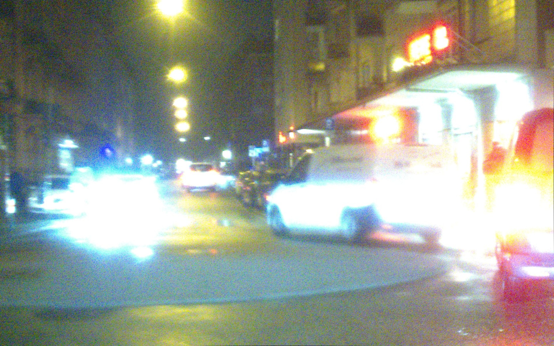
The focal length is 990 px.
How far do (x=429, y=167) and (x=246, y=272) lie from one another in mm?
5771

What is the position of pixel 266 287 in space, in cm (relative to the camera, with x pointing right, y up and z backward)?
(-10, -130, -1103)

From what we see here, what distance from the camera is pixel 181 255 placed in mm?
14509

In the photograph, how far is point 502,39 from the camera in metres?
24.2

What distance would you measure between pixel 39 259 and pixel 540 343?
8674 mm

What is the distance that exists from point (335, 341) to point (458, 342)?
1010mm

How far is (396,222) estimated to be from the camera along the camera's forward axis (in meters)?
16.9

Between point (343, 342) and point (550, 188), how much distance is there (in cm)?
243

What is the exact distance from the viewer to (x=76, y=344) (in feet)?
26.8

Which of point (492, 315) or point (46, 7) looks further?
point (46, 7)

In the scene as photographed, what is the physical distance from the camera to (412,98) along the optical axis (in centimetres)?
3088

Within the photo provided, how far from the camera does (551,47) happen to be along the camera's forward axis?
22.6 m

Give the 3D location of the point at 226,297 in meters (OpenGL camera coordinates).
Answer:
(-0.52, -1.34, -10.41)

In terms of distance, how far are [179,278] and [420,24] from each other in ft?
69.7

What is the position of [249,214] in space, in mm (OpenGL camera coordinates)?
(-907, -1553, -34373)

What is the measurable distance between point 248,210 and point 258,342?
26.1 m

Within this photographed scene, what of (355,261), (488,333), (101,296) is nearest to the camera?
(488,333)

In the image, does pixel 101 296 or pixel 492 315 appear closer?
pixel 492 315

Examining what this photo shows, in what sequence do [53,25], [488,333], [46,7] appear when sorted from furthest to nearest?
[53,25] > [46,7] > [488,333]

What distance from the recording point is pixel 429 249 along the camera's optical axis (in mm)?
17052

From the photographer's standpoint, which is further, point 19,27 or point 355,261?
point 19,27

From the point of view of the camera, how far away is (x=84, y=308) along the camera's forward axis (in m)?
10.0

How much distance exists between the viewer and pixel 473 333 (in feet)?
28.1
